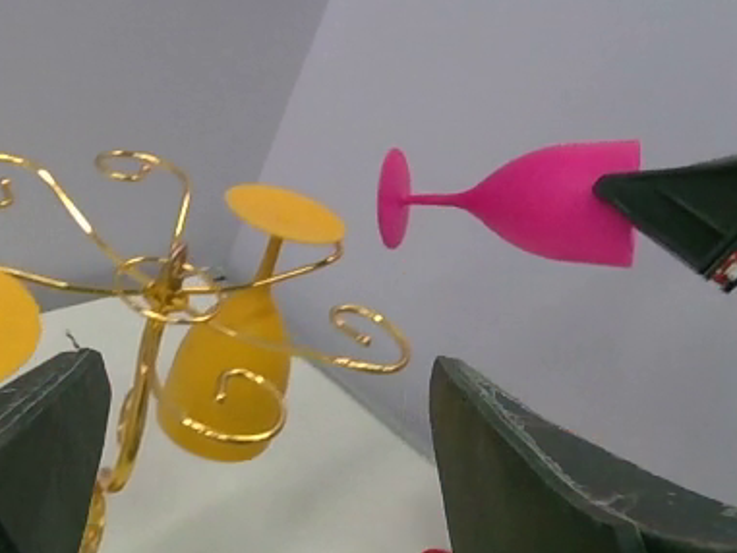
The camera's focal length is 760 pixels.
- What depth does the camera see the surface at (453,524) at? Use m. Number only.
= 0.125
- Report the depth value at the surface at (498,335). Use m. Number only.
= 0.902
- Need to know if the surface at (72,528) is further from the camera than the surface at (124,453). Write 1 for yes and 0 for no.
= 0
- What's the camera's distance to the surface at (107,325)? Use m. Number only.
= 0.852
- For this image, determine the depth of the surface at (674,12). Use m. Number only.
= 0.755
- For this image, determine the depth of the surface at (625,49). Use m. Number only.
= 0.782
